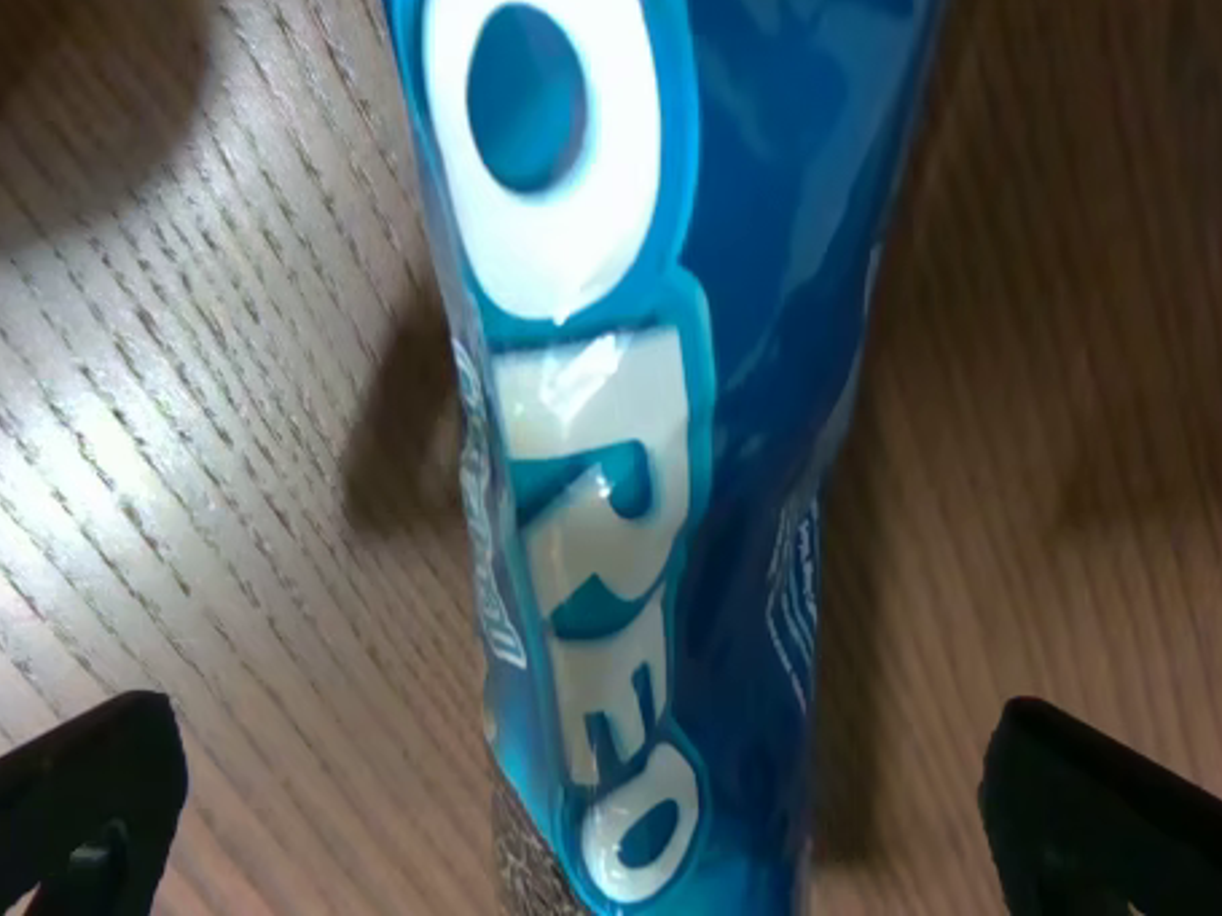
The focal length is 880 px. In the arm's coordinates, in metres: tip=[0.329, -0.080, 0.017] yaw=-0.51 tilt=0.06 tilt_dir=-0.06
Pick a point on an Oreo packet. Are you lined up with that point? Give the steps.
Oreo packet: at (662, 95)
Going straight down, the gripper lands at: (567, 742)
Error right in the picture ≈ 0.005 m
Error up in the picture ≈ 0.067 m
Picture right, in the arm's axes = (cos(yaw), sin(yaw)) = (cos(-0.51), sin(-0.51)) = (0.873, -0.488)
Picture up, in the arm's axes = (-sin(yaw), cos(yaw)) = (0.488, 0.873)
Move = error right × picture right + error up × picture up = 0.005 × (0.873, -0.488) + 0.067 × (0.488, 0.873) = (0.037, 0.056) m
Target = tip + move = (0.329, -0.080) + (0.037, 0.056) = (0.366, -0.024) m
Distance to move = √(0.037² + 0.056²) = 0.067 m
Lined up (within 0.02 m)? 0.067 ≥ 0.02, so no
